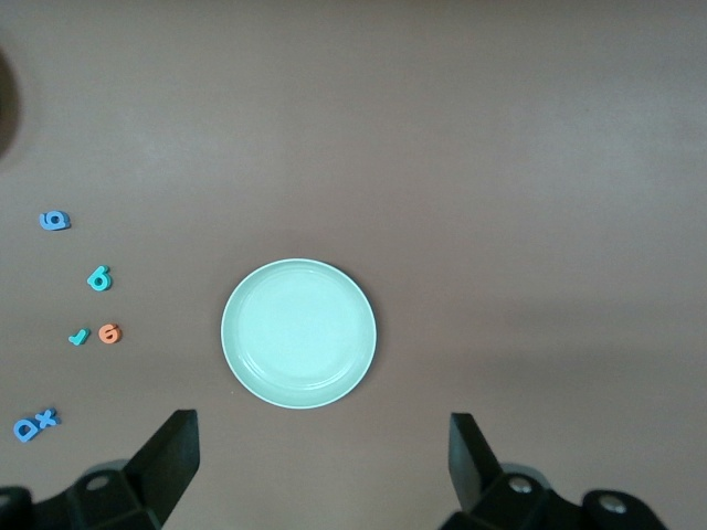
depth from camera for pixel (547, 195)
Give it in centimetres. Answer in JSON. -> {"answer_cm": 53.7}
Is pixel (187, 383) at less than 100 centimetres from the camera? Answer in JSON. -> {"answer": true}
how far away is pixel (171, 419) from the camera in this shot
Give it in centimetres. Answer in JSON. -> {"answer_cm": 14.0}
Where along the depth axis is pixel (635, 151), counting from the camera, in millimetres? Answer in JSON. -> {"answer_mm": 527}
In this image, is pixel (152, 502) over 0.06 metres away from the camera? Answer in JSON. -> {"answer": true}
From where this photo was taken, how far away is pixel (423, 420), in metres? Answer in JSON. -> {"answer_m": 0.582}
